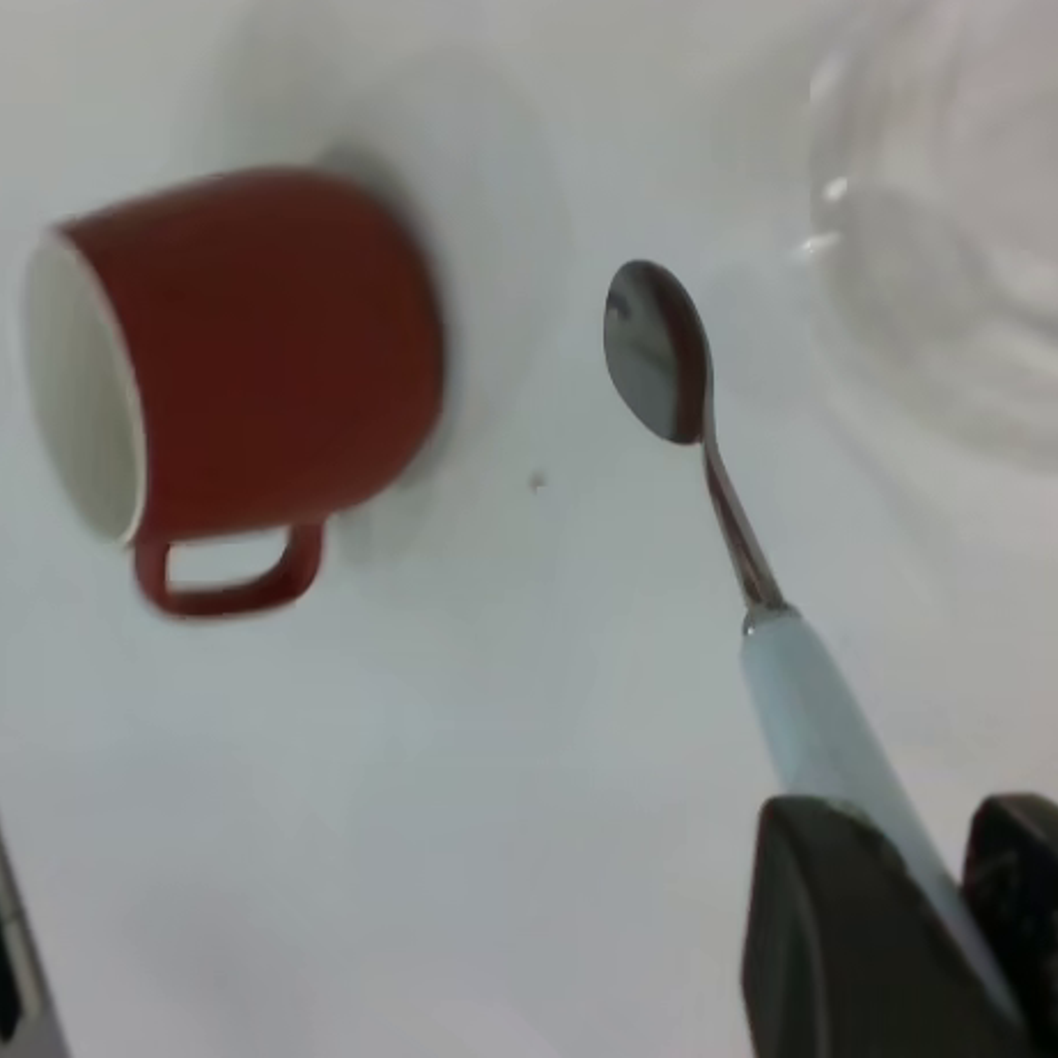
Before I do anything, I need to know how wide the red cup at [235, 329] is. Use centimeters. 10.9
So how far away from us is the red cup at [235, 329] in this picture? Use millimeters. 324
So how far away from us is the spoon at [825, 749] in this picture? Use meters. 0.132
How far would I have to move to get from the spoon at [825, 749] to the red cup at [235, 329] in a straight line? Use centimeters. 21.6
